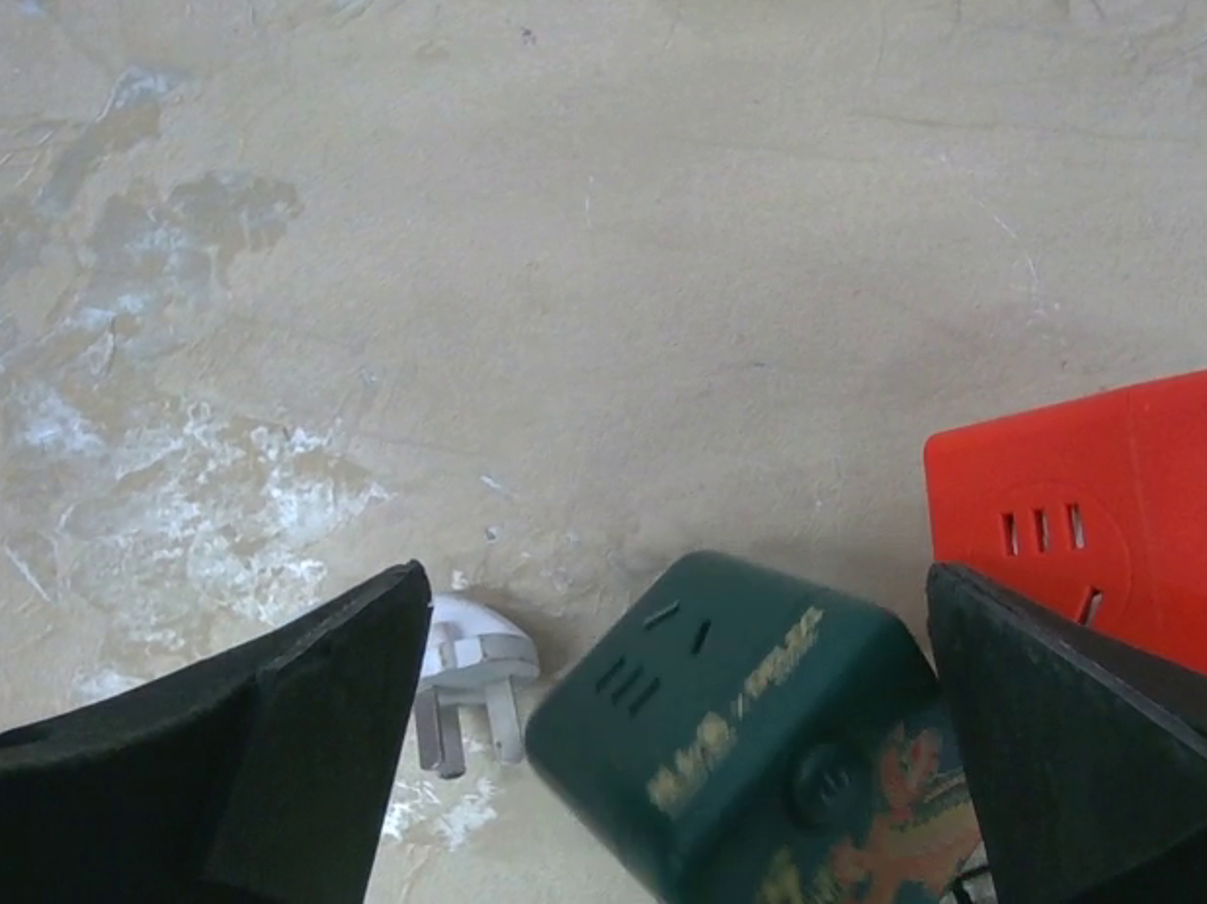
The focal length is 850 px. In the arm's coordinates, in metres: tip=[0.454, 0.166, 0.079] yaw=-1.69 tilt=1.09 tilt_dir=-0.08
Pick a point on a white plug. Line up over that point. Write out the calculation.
White plug: pixel (481, 664)
Going straight down, the gripper lands at: (685, 605)
Gap right in the image ≈ -0.045 m
Gap up in the image ≈ -0.010 m
Image right, in the arm's axes = (cos(yaw), sin(yaw)) = (cos(-1.69), sin(-1.69)) = (-0.119, -0.993)
Image up, in the arm's axes = (-sin(yaw), cos(yaw)) = (0.993, -0.119)
Move = gap right × image right + gap up × image up = -0.045 × (-0.119, -0.993) + (-0.010) × (0.993, -0.119) = (-0.005, 0.046) m
Target = tip + move = (0.454, 0.166) + (-0.005, 0.046) = (0.449, 0.212) m
Distance to move = √((-0.005)² + 0.046²) = 0.046 m
Lined up to begin with (within 0.02 m)? 0.046 ≥ 0.02, so no
